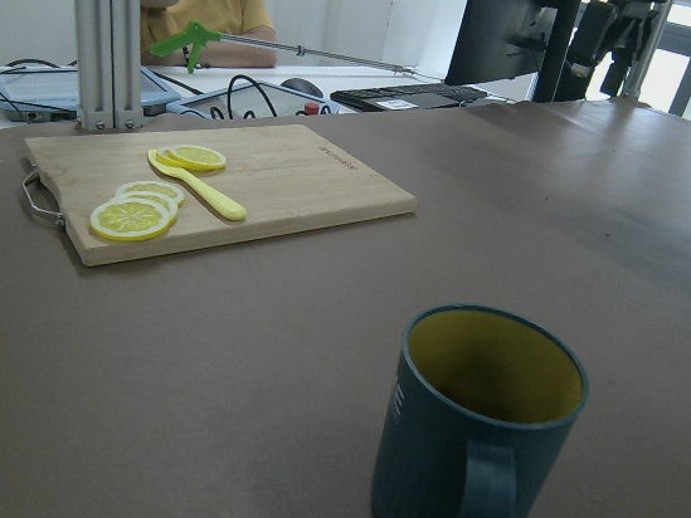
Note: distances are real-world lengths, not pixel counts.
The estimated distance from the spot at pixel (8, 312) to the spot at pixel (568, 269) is 46.8 centimeters.
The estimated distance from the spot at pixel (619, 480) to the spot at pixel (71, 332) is 34.3 centimeters.
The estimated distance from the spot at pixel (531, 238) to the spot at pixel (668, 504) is 32.5 centimeters.
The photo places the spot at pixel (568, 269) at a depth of 56.0 centimeters.
